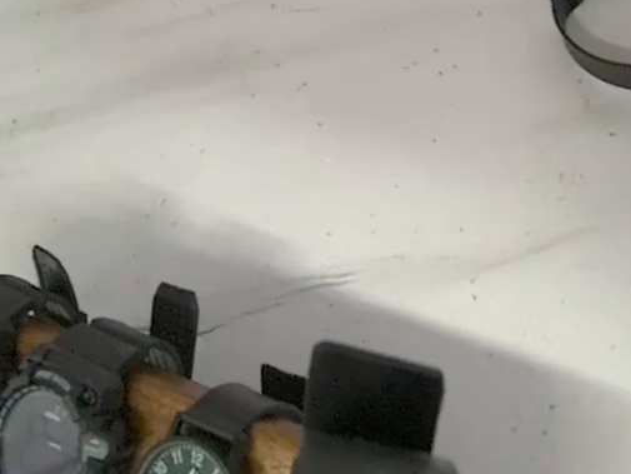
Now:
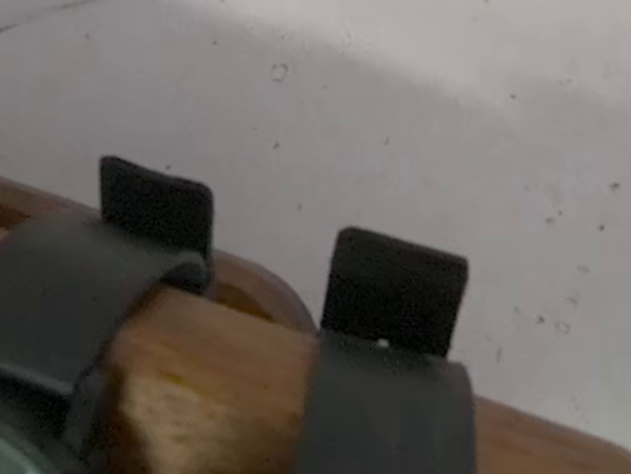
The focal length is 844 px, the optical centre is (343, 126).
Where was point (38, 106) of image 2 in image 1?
[232, 369]
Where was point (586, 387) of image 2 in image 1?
out of view
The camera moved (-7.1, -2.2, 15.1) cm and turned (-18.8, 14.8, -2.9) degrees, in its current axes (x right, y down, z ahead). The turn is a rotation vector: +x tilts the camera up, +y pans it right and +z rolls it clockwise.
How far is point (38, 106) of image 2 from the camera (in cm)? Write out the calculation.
Same point in image 1: (232, 369)
Lens distortion: small, but non-square pixels can throw off triangulation
Depth by eye ≈ 19.9 cm
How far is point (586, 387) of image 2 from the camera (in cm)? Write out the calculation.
Same point in image 1: out of view, so can't triangulate
Depth by eye ≈ 18.3 cm
